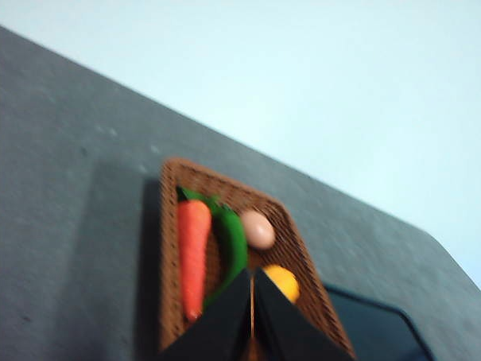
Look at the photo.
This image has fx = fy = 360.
The orange-red carrot and the peach-coloured round fruit at column 258, row 229 differ in distance from the gripper's fingertips, and the closer object is the orange-red carrot.
With respect to the fingertips, the green vegetable shows up on the left side of the frame.
